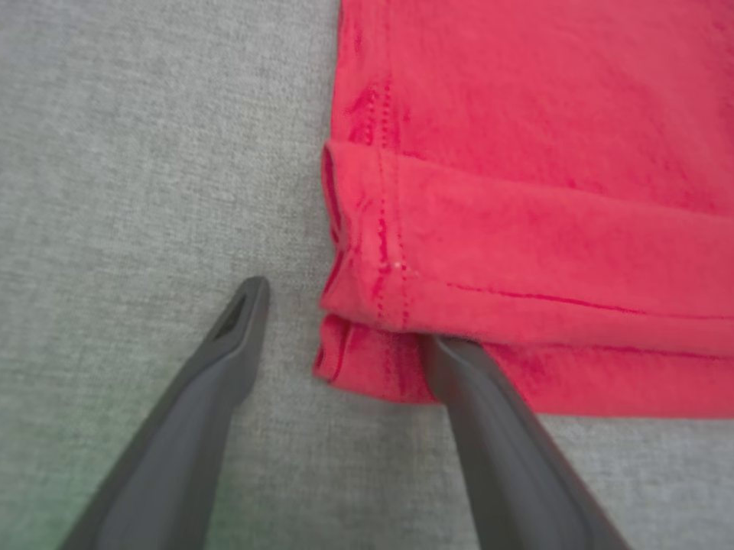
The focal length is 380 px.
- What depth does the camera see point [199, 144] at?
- roughly 9.7 centimetres
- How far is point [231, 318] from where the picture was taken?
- roughly 8.2 centimetres
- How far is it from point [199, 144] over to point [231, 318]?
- roughly 4.9 centimetres
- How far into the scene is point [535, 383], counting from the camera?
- roughly 10.0 centimetres
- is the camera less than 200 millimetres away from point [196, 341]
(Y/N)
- Y
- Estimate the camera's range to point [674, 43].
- roughly 15.8 centimetres
